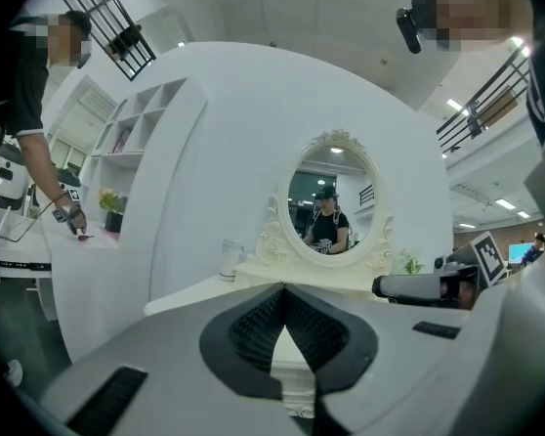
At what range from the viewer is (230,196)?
785mm

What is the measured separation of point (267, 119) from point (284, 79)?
48.3 cm

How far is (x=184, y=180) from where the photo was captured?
2.765 feet

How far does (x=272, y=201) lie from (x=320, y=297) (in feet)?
2.02

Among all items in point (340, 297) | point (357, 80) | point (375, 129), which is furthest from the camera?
point (357, 80)

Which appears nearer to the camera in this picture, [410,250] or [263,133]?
[410,250]

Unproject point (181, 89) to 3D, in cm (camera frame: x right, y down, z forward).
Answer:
(-60.8, -80.2, 66.9)

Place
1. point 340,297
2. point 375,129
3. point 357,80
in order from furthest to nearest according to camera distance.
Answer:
point 357,80, point 375,129, point 340,297

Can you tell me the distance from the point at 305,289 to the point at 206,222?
78.2 cm

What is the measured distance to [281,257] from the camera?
65.5 cm

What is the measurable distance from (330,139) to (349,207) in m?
0.38

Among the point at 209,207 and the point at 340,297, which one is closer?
the point at 340,297

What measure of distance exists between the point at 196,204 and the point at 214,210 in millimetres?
124

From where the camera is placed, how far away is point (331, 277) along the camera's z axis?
0.61 meters

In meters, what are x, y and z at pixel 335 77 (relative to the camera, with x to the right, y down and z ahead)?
(0.497, -1.152, 0.837)

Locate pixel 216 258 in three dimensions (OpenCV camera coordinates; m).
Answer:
(-0.294, 0.213, 0.746)

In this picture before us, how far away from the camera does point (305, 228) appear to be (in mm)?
699

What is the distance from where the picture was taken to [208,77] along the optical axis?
1.01 meters

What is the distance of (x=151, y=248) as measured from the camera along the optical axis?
77.9 cm

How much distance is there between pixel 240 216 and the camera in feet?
2.50

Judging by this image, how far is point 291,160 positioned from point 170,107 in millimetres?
811

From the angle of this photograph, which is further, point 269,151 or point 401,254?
point 269,151

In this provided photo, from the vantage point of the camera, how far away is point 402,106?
738 millimetres
